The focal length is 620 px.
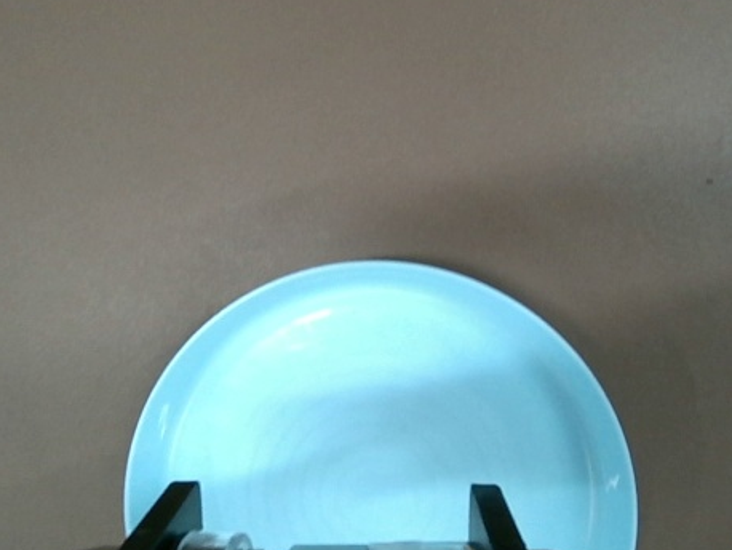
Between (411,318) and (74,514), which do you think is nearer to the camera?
(411,318)

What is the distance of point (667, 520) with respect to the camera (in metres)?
0.232

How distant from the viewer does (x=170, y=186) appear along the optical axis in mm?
239

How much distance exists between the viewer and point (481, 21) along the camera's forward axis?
0.229 meters

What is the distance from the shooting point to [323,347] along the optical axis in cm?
23.1

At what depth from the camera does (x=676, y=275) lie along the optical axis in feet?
0.748

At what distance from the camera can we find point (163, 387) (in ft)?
0.737

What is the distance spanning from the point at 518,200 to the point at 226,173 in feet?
0.363

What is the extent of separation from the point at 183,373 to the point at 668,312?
18.1 cm

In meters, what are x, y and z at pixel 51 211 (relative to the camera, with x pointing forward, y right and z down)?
(0.243, -0.122, -0.025)

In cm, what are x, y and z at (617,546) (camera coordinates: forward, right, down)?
(21.7, 9.0, 9.7)

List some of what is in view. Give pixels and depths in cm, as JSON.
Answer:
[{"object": "blue plate", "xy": [384, 386], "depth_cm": 23.0}]

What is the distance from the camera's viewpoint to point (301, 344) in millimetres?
231

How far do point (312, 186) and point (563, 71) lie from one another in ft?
0.333

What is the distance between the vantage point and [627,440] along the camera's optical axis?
232 mm

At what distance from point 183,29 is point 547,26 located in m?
0.136
